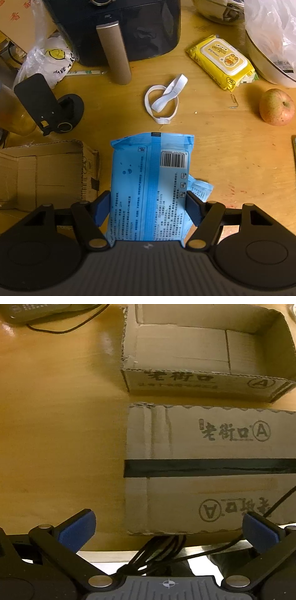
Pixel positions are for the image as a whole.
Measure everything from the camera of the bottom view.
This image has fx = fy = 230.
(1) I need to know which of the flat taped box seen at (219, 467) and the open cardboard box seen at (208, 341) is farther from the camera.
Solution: The open cardboard box.
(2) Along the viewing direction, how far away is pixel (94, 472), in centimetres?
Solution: ~30.7 cm.
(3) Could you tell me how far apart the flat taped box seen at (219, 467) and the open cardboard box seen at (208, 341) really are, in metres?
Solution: ~0.212 m.
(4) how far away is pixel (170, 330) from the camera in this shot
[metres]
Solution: ~0.329 m.
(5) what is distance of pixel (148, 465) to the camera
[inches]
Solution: ~8.9 in.
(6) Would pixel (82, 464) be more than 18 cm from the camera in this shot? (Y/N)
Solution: Y.
